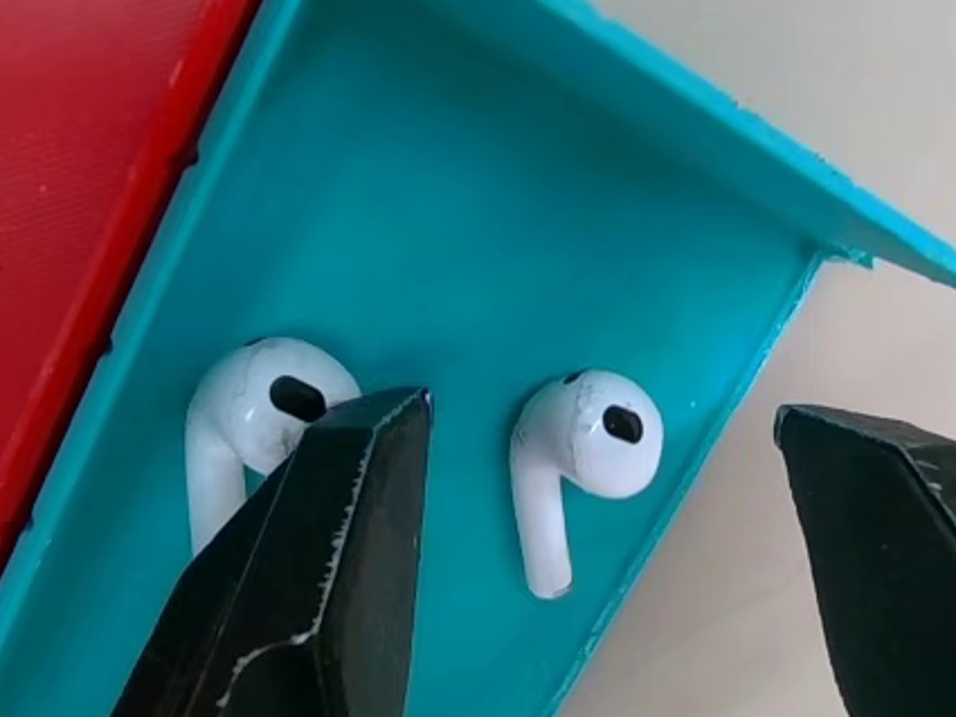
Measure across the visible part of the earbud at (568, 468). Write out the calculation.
Physical span ≈ 2.4 cm
Opposite edges: (520, 531), (633, 385)
Span in pixels = √((633 - 520)² + (531 - 385)²) = 185 px
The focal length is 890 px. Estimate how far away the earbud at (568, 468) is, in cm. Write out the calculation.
Depth = focal length × physical span / span in pixels = 890 × 2.4 / 185 = 11.5 cm
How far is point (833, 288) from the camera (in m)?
0.123
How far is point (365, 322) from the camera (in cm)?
10.4
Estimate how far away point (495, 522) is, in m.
0.119
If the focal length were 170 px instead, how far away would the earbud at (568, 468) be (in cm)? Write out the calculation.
Depth = focal length × physical span / span in pixels = 170 × 2.4 / 185 = 2.2 cm
